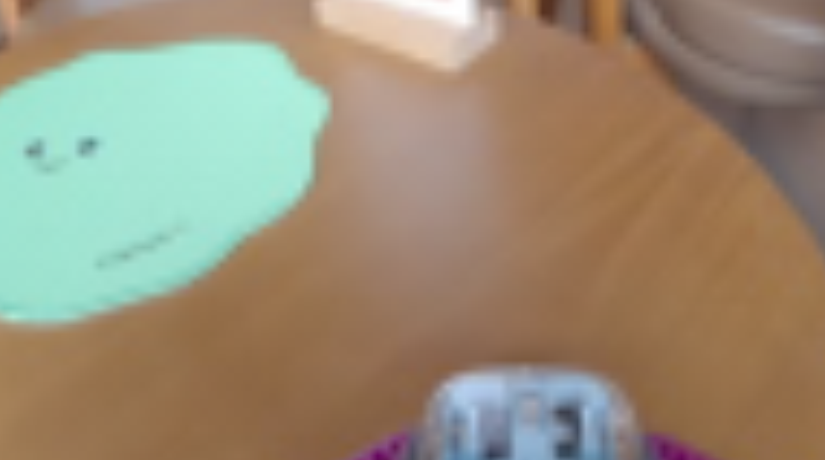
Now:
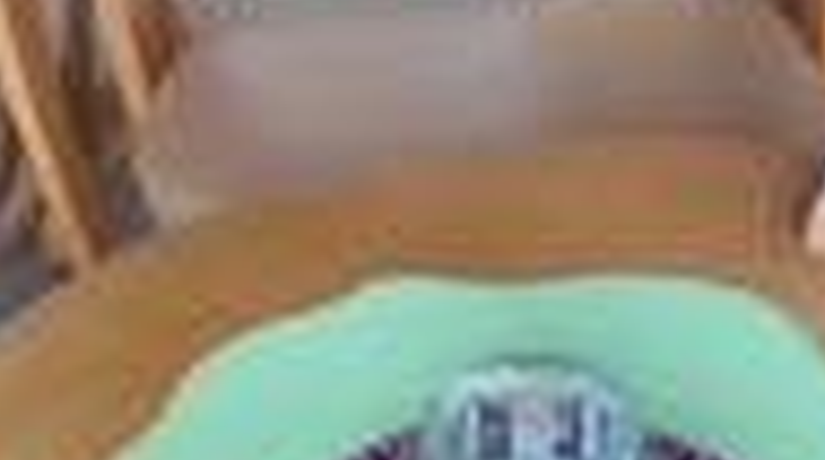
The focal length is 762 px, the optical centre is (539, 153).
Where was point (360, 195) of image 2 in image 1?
[99, 24]
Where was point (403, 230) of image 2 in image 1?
[114, 37]
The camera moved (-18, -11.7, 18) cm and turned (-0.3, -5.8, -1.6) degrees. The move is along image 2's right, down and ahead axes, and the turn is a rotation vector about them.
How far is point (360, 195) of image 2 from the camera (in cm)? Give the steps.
Same point in image 1: (99, 24)
Lens distortion: too large to triangulate
Estimated depth: about 30.6 cm
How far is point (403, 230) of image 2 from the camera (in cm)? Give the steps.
Same point in image 1: (114, 37)
Lens distortion: too large to triangulate
Estimated depth: about 29.0 cm
